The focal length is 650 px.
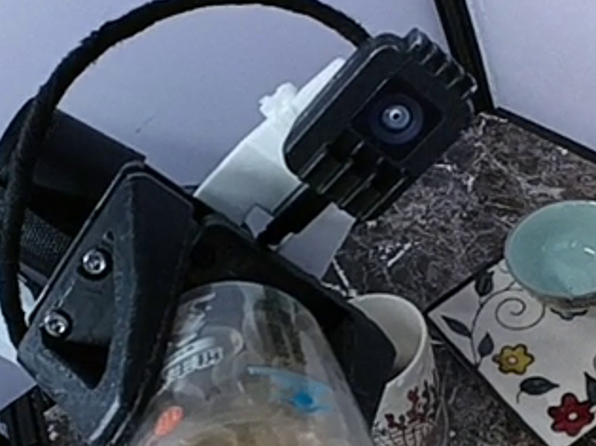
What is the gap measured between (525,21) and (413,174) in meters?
0.64

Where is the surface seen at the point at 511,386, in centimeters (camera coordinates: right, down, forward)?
(18.3, 13.6, 51.9)

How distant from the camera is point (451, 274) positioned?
66.0cm

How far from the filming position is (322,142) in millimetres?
180

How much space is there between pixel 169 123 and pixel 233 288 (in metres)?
0.60

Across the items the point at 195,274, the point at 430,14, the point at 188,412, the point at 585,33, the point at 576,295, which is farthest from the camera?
the point at 430,14

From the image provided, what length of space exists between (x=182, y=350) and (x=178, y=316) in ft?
0.05

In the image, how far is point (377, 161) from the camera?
0.599 feet

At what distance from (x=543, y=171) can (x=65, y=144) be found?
0.61 metres

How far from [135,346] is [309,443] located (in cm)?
4.4

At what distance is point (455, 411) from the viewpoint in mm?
537

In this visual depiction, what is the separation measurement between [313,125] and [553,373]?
429mm

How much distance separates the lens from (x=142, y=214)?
161mm

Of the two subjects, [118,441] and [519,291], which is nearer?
[118,441]

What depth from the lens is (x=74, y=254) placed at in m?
0.18

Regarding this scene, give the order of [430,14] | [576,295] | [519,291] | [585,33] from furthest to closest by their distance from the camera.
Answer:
1. [430,14]
2. [585,33]
3. [519,291]
4. [576,295]

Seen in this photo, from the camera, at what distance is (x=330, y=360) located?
0.454 ft

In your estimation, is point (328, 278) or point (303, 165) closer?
point (303, 165)

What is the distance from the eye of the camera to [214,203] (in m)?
0.21

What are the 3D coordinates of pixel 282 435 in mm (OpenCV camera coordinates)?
(-2, 34, 101)

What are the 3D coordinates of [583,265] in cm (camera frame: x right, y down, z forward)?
(26.0, 3.4, 55.2)

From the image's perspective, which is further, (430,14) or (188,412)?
(430,14)

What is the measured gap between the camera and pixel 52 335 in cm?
16.8
